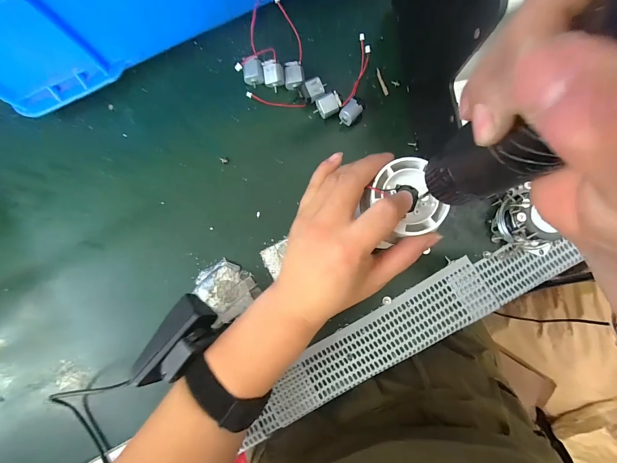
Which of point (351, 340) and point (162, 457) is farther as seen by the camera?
point (351, 340)

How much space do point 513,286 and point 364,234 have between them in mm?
187

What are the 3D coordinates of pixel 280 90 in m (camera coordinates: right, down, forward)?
(-0.028, -0.139, 0.297)

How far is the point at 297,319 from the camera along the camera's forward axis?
0.211m

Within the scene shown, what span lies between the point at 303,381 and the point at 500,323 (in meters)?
0.775

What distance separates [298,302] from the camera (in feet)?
0.692

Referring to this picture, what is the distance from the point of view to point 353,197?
0.197 metres

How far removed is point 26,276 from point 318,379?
1.013ft

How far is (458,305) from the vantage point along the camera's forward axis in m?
0.277

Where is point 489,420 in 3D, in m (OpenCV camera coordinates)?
(0.168, 0.174, 0.278)

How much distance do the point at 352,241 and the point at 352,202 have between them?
2.9cm

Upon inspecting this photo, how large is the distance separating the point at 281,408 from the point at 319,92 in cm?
29.7

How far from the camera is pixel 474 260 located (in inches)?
11.12

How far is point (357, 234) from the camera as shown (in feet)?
0.603

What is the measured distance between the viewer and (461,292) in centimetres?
27.8

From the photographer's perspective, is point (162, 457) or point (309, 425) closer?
point (162, 457)

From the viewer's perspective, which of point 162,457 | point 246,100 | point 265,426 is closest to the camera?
point 162,457

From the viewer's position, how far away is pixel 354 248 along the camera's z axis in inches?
7.21

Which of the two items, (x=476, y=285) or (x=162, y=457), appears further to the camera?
(x=476, y=285)

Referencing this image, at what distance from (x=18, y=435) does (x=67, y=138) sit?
0.291 metres

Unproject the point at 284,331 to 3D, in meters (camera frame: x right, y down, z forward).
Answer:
(-0.017, 0.070, 0.212)

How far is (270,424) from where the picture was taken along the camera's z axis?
27.3 centimetres

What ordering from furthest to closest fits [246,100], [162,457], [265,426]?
1. [246,100]
2. [265,426]
3. [162,457]
